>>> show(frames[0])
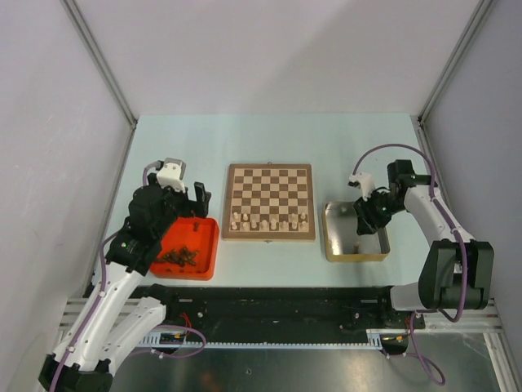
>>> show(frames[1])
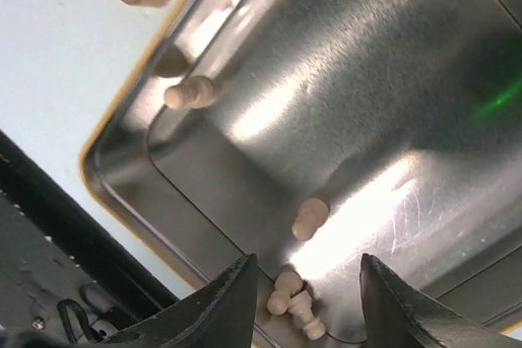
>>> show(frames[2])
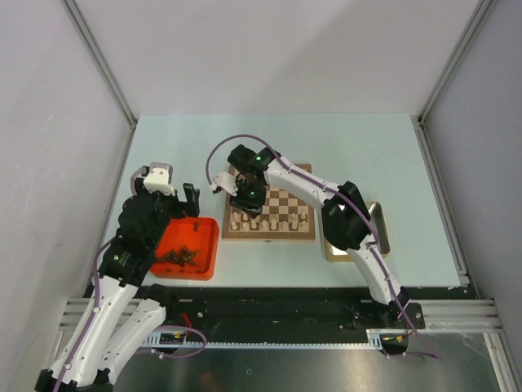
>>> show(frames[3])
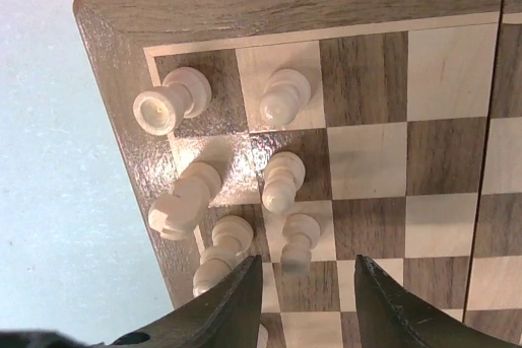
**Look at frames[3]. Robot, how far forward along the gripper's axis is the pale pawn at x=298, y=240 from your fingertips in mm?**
13 mm

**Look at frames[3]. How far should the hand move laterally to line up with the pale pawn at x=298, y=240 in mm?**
left by 4 mm

